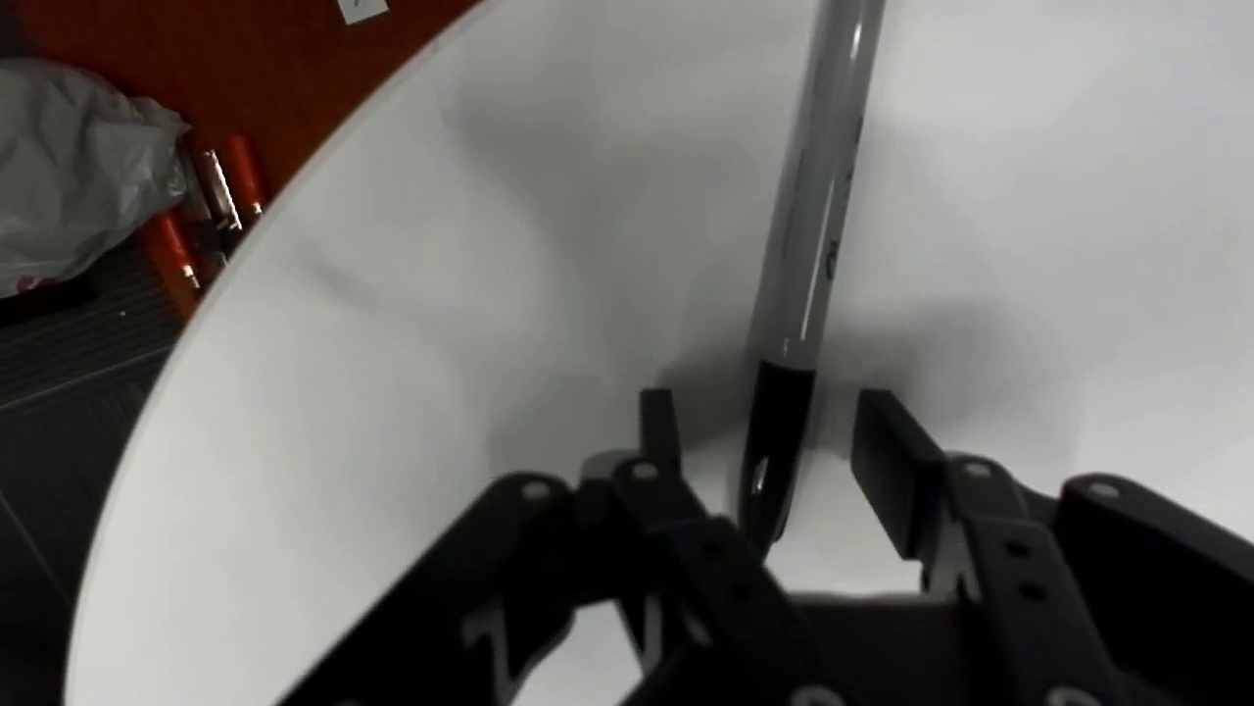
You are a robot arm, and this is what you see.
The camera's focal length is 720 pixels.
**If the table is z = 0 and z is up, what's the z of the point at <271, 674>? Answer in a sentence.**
Its height is 0.0 inches.

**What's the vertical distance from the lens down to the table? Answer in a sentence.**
It's 6.2 inches up.

